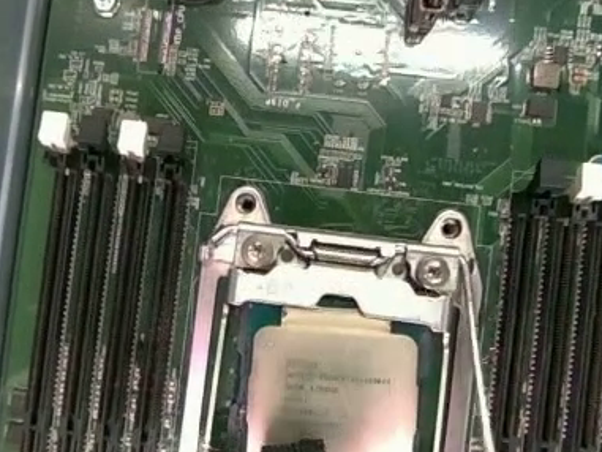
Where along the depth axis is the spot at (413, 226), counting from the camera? ~17.3 centimetres
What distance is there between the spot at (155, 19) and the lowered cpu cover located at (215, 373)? ~9.9 centimetres
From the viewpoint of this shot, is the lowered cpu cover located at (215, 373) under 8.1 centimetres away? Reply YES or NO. NO
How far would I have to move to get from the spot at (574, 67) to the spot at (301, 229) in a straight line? ~8.7 centimetres
